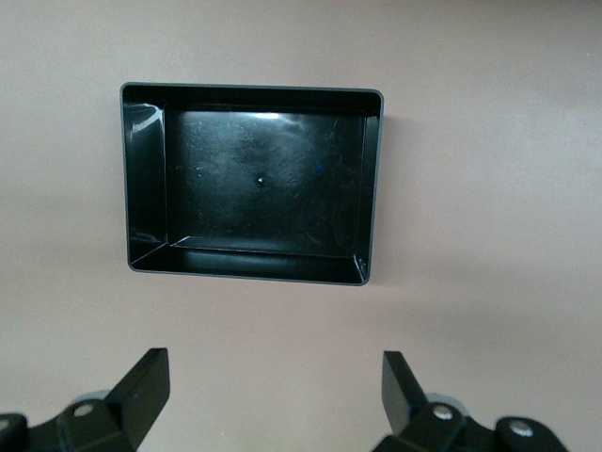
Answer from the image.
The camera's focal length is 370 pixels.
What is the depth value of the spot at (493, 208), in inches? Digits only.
21.2
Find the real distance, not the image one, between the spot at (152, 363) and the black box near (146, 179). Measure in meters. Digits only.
0.439
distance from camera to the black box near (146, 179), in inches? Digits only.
20.6
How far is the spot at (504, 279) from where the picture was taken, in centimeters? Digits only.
55.6
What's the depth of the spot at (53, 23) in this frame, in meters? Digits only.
0.536
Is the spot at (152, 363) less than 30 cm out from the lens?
yep
